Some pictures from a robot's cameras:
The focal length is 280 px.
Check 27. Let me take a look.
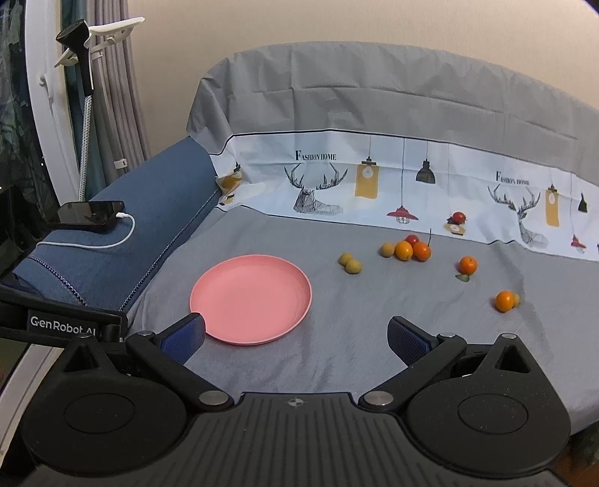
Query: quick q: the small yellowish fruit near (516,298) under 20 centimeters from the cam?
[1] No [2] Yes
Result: [1]
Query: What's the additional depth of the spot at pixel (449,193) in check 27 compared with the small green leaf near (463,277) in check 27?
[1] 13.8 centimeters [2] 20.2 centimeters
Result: [2]
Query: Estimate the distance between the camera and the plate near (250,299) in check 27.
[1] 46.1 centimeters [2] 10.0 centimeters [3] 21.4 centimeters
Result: [1]
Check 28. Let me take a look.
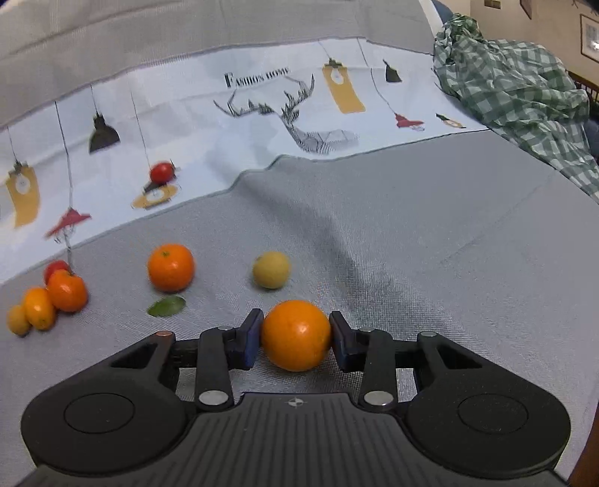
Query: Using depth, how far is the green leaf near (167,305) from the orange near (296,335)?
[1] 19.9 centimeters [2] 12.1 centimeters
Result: [2]
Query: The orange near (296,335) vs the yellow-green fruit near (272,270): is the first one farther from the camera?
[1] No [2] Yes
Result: [1]
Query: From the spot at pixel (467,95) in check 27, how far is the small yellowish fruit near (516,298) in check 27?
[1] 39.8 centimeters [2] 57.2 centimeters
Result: [2]
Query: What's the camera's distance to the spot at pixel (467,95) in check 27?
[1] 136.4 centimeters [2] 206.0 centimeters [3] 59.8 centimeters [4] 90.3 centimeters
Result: [3]
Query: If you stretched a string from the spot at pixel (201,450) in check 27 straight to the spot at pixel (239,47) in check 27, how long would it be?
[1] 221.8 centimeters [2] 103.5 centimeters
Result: [2]
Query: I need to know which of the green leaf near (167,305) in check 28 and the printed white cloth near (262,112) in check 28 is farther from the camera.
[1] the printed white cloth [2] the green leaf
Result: [1]
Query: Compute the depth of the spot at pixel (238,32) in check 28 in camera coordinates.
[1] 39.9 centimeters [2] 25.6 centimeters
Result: [1]
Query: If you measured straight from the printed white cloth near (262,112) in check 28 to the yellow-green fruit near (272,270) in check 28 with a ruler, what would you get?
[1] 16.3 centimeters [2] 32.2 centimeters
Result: [2]
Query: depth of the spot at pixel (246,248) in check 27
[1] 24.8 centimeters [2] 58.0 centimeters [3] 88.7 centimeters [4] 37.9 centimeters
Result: [2]
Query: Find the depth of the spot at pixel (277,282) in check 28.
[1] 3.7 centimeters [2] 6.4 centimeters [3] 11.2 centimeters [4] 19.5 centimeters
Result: [4]
